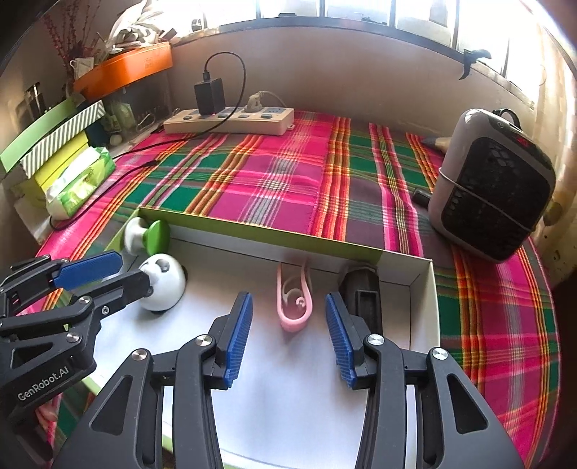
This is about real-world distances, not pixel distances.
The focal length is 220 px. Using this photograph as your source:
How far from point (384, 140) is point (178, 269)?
0.35 metres

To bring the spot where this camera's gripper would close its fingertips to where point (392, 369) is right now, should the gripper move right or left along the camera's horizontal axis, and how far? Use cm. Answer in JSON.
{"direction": "right", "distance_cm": 3.4}

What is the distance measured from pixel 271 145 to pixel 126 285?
0.850 ft

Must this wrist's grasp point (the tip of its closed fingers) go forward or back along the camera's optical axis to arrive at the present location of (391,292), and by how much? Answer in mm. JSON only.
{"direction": "forward", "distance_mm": 19}

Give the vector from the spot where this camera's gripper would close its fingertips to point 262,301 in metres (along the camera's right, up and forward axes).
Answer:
(-0.018, -0.004, 0.019)

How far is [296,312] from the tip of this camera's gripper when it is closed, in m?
0.009

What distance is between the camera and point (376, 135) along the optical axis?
33.1 centimetres

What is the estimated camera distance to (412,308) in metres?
0.14

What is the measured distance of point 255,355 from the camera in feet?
0.41

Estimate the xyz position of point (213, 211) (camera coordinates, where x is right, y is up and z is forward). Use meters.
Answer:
(-0.071, 0.029, 0.206)

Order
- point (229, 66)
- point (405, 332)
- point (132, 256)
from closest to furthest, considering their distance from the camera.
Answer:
point (405, 332)
point (132, 256)
point (229, 66)

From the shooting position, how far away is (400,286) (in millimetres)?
150

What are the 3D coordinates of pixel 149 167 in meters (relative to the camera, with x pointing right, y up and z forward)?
(-0.210, 0.114, 0.278)

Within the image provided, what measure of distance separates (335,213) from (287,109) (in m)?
0.25

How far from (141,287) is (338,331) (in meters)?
0.12

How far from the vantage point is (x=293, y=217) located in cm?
20.0

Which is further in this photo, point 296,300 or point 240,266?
point 240,266

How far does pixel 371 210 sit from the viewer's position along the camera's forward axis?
0.680 feet

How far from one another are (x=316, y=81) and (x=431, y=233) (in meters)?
0.37

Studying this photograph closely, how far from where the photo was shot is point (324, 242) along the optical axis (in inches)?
5.46

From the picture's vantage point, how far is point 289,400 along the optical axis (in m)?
0.11

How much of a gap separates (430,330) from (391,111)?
427 millimetres

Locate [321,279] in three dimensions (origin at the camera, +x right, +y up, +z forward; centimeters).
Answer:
(2.5, -2.7, 15.7)

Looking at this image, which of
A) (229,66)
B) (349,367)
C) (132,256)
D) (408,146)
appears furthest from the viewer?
(229,66)

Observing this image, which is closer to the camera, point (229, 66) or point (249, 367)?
point (249, 367)

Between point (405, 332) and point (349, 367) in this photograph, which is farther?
point (405, 332)

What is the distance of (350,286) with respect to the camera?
13.2 centimetres
